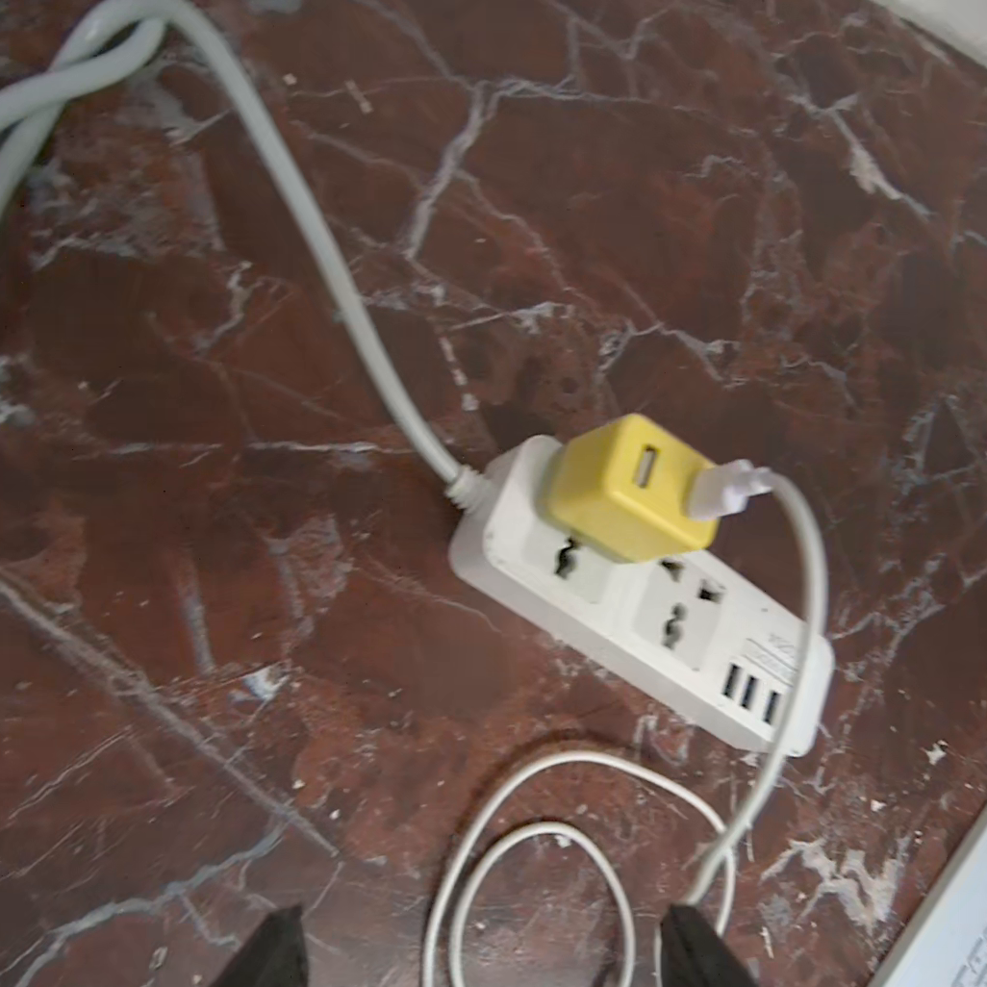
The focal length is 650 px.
What's the forward offset of the yellow charger from the fingertips along the tool axis? Round it.

Roughly 11cm

What's the camera depth reading for the power strip @ (674, 619)? Round it.

Roughly 24cm

how far left right up down to get on the yellow charger
Round it.

4cm right and 3cm up

lateral delta fingertips to the power strip @ (674, 619)
Round it.

7cm right

